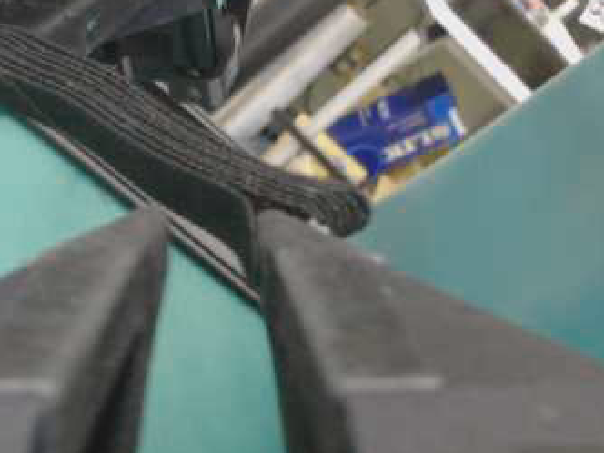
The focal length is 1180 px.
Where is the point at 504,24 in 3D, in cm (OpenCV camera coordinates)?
(44.7, -44.7, 263.0)

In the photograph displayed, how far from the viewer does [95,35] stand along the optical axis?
229mm

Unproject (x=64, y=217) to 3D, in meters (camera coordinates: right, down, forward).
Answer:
(-0.133, -0.005, 0.652)

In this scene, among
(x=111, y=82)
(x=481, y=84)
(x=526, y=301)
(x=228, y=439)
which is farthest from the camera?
(x=481, y=84)

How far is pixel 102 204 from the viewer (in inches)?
27.51

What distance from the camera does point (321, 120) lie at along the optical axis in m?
2.633

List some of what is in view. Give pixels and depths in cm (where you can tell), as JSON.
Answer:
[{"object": "blue box", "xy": [401, 119], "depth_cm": 279.4}, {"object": "strip", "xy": [277, 193]}]

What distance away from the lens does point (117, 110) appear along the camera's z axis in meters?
0.192

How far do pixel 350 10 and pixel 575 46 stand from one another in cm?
57.6

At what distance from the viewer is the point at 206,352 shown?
2.247 feet

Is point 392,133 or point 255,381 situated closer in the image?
point 255,381

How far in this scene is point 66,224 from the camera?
25.55 inches

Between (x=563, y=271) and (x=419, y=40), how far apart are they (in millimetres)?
1782

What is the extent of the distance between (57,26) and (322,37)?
8.756 feet

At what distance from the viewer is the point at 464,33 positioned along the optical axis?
2.477 meters

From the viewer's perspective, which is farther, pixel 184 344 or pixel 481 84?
pixel 481 84

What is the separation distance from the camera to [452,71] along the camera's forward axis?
2.768 metres

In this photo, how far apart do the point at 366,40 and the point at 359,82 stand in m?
0.454
